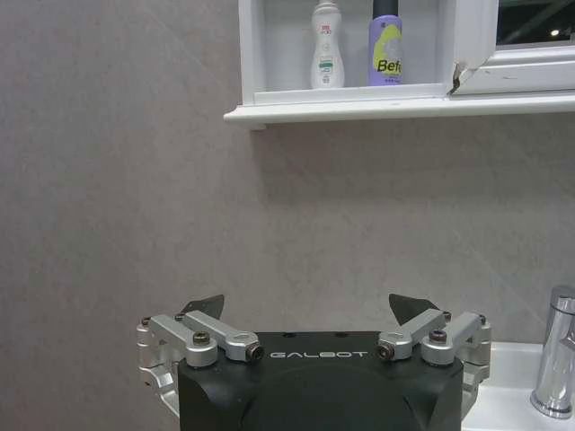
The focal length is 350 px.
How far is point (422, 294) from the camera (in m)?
0.607
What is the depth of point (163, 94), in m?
0.613
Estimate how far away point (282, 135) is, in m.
0.594
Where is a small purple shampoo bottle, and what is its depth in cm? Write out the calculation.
Pixel: (384, 60)
Edges: (369, 43), (401, 43)
Apparent size = 401 - 369 = 32 px
Physical size ≈ 4.3 cm
Depth = focal length × physical size / apparent size = 350 × 4.3 / 32 = 47.0 cm
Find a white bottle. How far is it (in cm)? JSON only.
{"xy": [328, 75], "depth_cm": 50.6}
